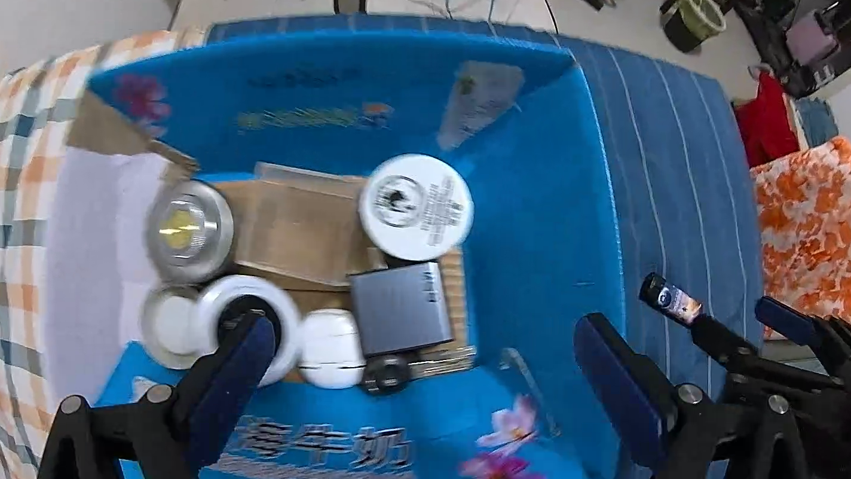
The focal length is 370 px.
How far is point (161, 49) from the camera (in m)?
0.285
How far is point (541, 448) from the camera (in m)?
0.167
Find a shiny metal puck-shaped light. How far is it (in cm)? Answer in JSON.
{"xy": [189, 225], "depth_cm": 19.5}
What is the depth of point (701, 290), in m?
0.281
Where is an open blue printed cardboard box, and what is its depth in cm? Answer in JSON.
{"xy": [545, 183], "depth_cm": 20.3}
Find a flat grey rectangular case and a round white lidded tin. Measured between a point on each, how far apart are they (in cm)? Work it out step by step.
Flat grey rectangular case: at (398, 310), depth ≈ 21.9 cm
Round white lidded tin: at (416, 208), depth ≈ 22.5 cm
Difference in the image plane ≈ 6.3 cm
Depth difference = 22.5 - 21.9 = 0.6 cm
Total distance = sqrt(difference in the image plane^2 + depth difference^2) = sqrt(6.3^2 + 0.6^2) = 6.3 cm
